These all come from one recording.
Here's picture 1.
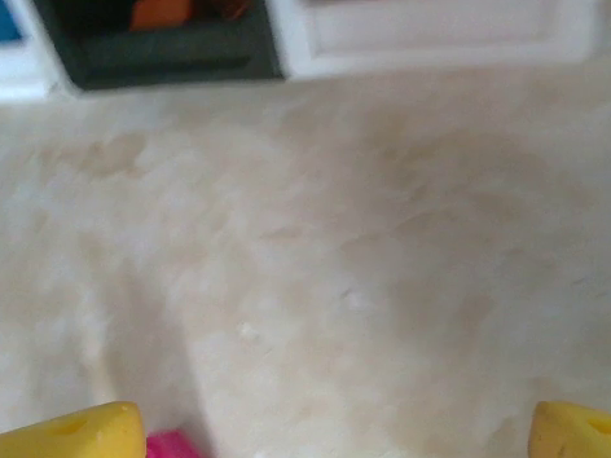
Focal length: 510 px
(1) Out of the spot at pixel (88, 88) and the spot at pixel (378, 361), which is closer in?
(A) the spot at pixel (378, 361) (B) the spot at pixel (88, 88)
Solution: (A) the spot at pixel (378, 361)
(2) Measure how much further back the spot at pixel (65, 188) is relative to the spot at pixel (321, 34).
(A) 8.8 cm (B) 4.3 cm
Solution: (A) 8.8 cm
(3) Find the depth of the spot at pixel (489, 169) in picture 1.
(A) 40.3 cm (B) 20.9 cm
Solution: (B) 20.9 cm
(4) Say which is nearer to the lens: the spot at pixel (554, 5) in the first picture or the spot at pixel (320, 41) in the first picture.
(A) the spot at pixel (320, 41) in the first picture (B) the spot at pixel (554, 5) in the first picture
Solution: (B) the spot at pixel (554, 5) in the first picture
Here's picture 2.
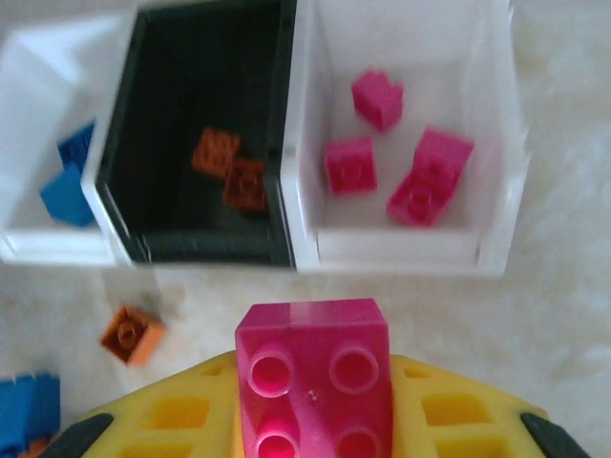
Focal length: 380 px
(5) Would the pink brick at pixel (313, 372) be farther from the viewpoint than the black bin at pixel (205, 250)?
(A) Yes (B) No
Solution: (B) No
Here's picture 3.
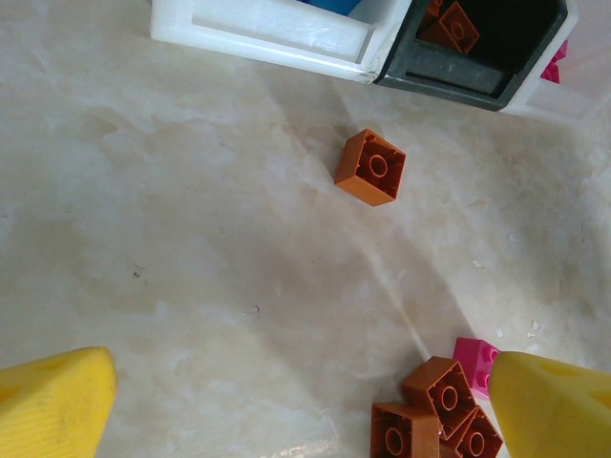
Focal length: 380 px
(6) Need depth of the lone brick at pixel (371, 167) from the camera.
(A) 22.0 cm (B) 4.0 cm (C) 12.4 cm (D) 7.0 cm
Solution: (A) 22.0 cm
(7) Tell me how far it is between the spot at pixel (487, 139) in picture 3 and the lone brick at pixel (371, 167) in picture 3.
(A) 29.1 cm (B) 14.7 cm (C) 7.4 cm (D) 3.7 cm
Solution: (B) 14.7 cm
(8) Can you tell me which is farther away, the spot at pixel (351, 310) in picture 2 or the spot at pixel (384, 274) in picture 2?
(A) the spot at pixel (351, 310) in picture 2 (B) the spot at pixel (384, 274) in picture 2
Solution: (B) the spot at pixel (384, 274) in picture 2
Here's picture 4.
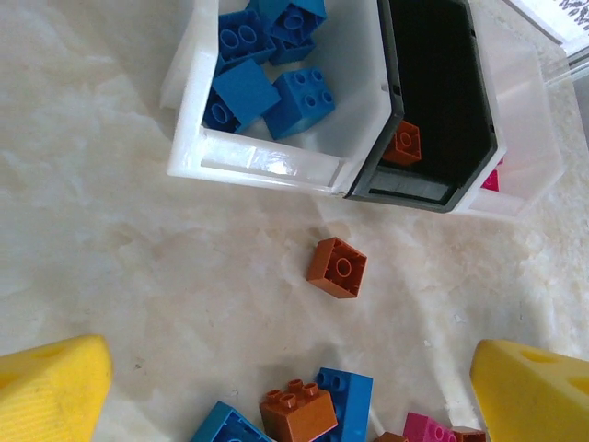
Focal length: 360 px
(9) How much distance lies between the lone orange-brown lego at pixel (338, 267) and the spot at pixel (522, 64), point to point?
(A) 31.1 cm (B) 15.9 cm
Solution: (A) 31.1 cm
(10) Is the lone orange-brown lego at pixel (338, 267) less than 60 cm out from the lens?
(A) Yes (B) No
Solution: (A) Yes
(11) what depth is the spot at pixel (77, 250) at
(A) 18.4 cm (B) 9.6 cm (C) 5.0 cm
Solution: (A) 18.4 cm
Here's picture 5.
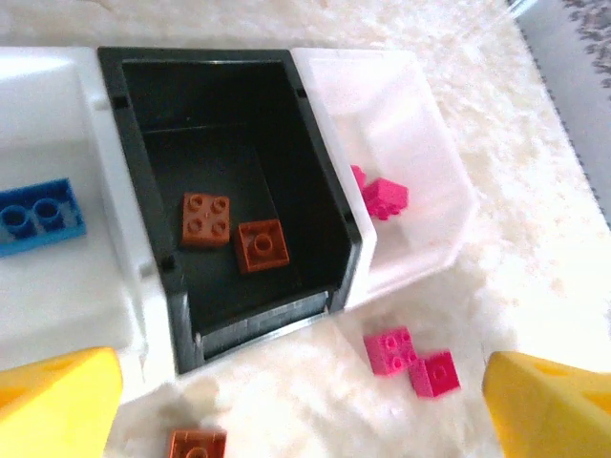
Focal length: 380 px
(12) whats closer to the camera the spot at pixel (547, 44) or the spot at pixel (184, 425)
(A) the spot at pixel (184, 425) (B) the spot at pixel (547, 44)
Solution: (A) the spot at pixel (184, 425)
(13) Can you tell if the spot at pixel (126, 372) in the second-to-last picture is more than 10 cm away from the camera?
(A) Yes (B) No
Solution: (A) Yes
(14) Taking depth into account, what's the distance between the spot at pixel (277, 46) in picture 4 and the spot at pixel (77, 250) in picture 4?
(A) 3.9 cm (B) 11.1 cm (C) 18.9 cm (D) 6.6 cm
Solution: (C) 18.9 cm
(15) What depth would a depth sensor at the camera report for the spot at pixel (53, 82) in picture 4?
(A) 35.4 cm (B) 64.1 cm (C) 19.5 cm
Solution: (C) 19.5 cm
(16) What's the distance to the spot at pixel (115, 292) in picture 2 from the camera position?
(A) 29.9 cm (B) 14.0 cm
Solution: (A) 29.9 cm
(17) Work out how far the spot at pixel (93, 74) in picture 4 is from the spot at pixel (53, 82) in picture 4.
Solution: 2.2 cm
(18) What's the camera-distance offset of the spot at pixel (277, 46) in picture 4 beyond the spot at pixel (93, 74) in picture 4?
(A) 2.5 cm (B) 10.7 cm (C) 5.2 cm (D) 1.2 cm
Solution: (C) 5.2 cm
